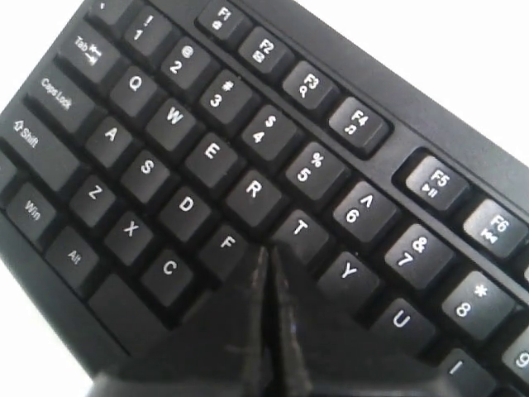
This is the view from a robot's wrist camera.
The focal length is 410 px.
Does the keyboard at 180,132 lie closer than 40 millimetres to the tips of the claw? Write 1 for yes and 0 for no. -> 0
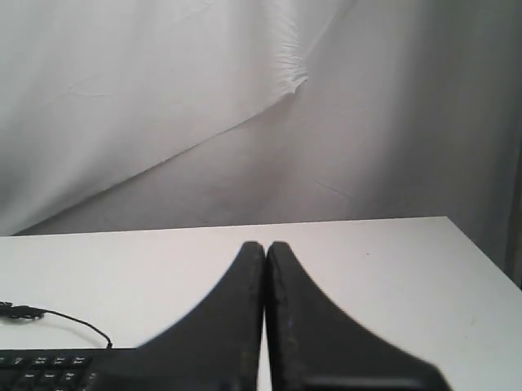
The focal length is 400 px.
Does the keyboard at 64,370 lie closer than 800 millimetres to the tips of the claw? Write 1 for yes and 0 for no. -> 1
